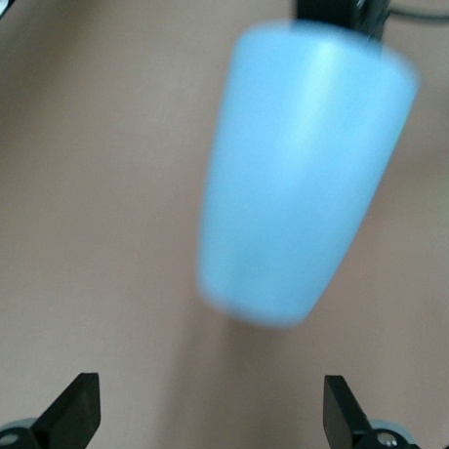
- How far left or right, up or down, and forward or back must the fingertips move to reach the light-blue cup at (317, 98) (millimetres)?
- 53 mm to the right, then 133 mm up, then 46 mm forward.
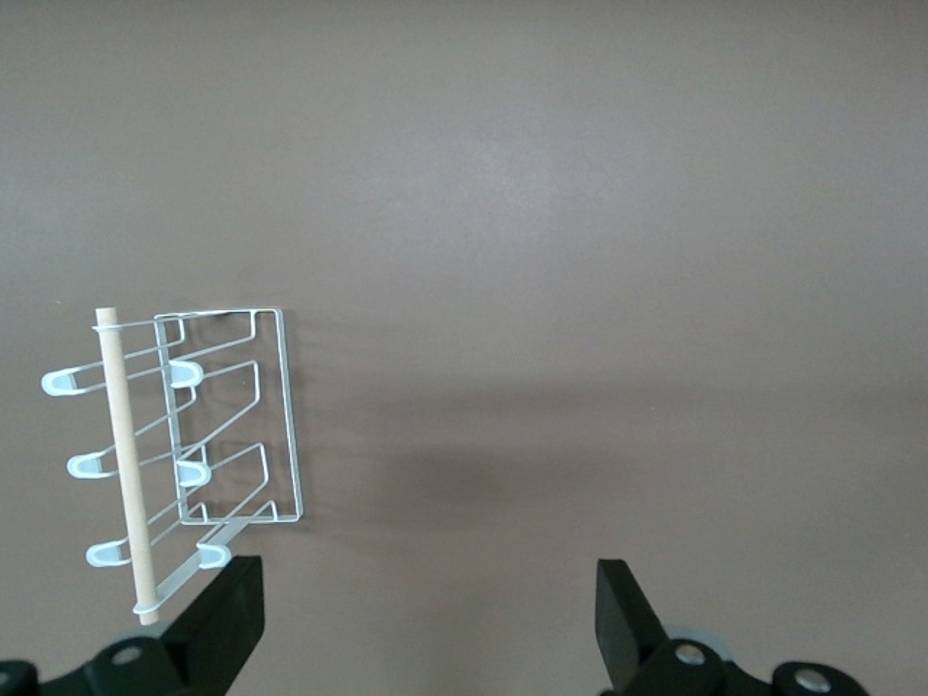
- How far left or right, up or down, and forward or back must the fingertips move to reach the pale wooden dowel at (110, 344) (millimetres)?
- 254 mm to the left, then 48 mm up, then 252 mm forward.
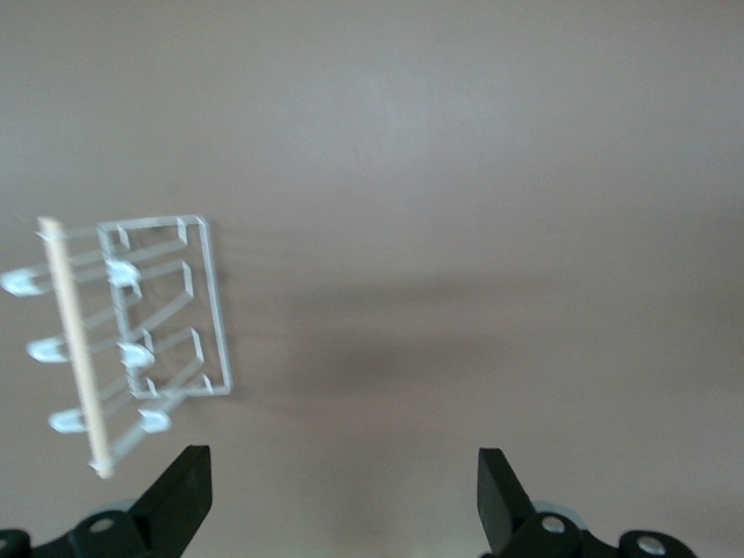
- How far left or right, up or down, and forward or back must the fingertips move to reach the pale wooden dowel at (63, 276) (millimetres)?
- 268 mm to the left, then 49 mm up, then 238 mm forward.
